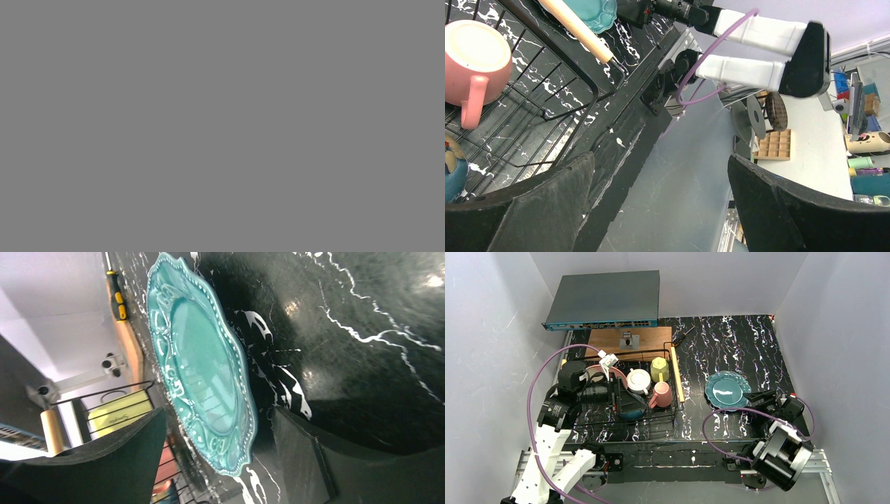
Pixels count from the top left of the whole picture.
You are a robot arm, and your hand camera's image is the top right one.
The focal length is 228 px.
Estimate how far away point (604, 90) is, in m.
0.51
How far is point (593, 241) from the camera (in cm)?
41.5
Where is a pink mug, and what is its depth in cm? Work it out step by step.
Pixel: (474, 58)
Edges: (479, 21), (479, 122)
Span in pixels = 122 - 21 = 101 px
Actual span: about 11.3 cm
Depth = focal length * actual span / span in pixels = 228 * 11.3 / 101 = 25.5 cm
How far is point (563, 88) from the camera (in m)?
0.43
